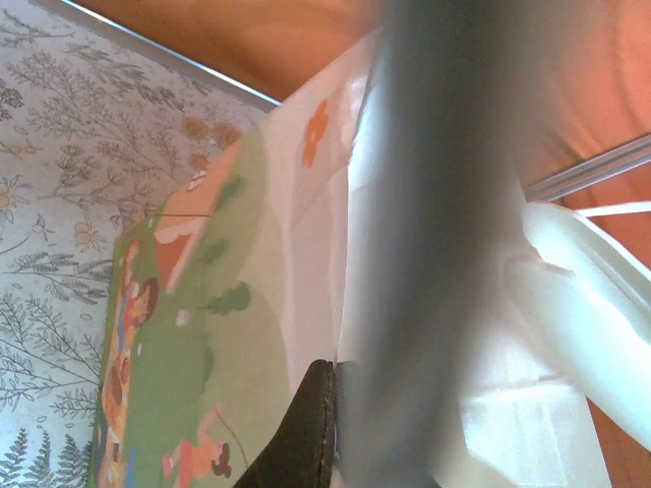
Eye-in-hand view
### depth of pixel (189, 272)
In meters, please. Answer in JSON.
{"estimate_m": 0.133}

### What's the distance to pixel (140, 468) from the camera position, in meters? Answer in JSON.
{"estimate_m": 0.129}

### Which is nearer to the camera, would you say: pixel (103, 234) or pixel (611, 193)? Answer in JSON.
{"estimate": "pixel (103, 234)"}

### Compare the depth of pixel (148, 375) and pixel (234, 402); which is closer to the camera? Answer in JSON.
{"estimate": "pixel (234, 402)"}

